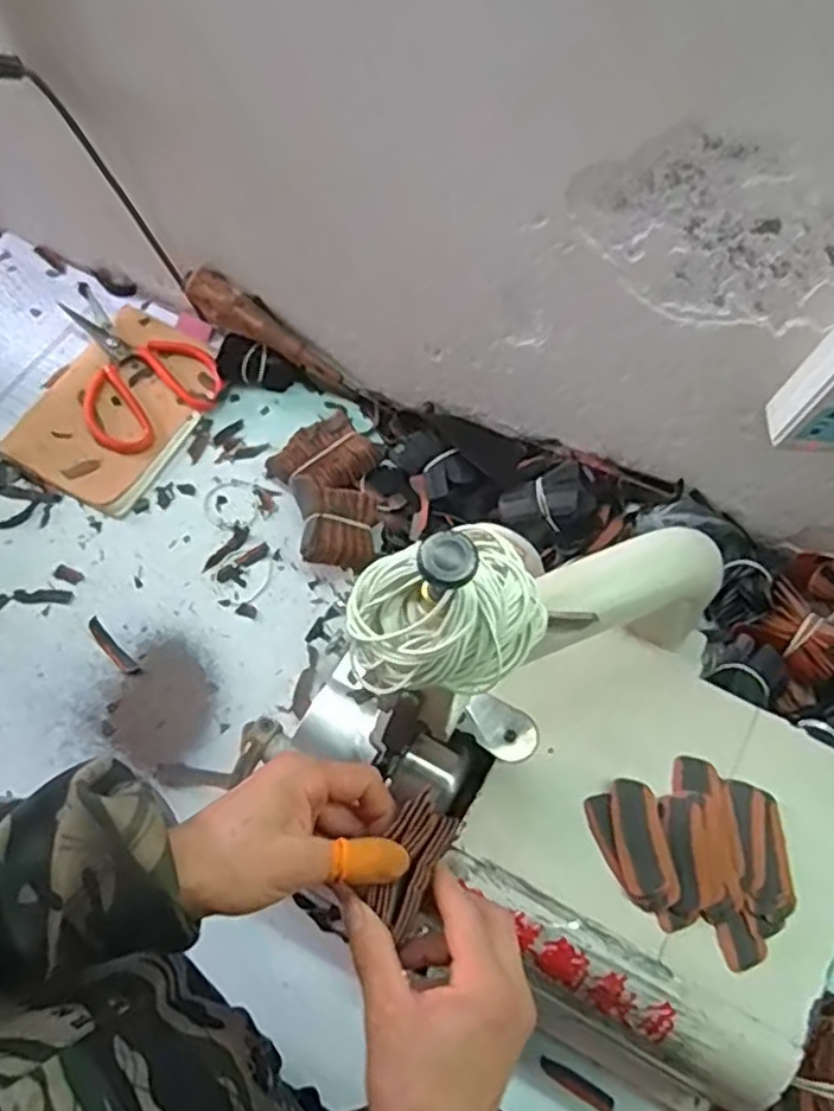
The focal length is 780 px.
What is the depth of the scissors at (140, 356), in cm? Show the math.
Edges: (83, 390), (224, 390)
Actual size across the line of sight ~ 13.9 cm
Size in the image = 224 - 83 = 141 px
Depth = focal length * actual size / size in the image = 780 * 13.9 / 141 = 76.9 cm
